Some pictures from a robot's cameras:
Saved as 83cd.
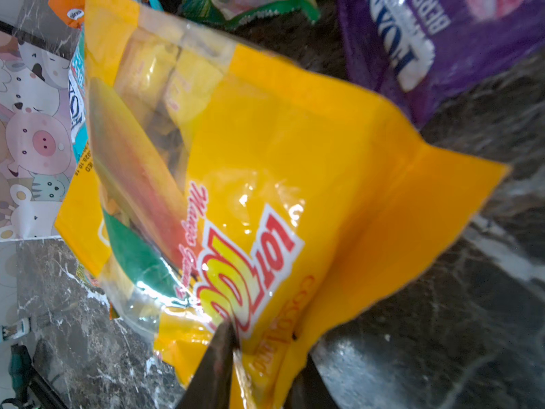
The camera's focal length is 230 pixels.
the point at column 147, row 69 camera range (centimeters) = 7.9
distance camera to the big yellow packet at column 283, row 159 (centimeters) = 5.8
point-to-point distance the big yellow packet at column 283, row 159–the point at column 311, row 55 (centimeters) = 8.9
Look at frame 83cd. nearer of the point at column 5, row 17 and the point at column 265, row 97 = point at column 265, row 97
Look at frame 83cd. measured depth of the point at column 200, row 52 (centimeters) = 7.0
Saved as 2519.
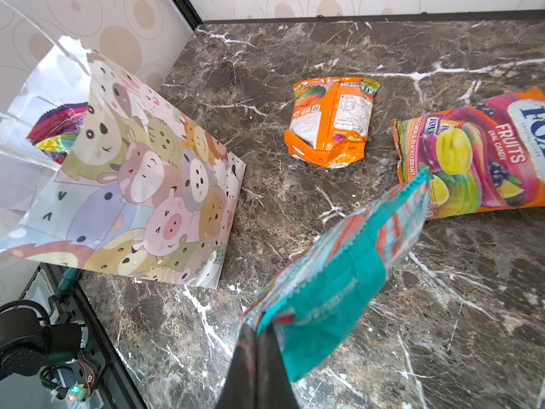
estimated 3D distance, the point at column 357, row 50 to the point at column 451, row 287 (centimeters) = 36.4
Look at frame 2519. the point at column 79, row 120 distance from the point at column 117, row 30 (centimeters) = 48.9
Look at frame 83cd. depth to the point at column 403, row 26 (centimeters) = 7.8
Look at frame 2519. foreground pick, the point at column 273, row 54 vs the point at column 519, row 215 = point at column 519, row 215
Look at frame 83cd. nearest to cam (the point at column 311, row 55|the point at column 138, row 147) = point at column 138, row 147
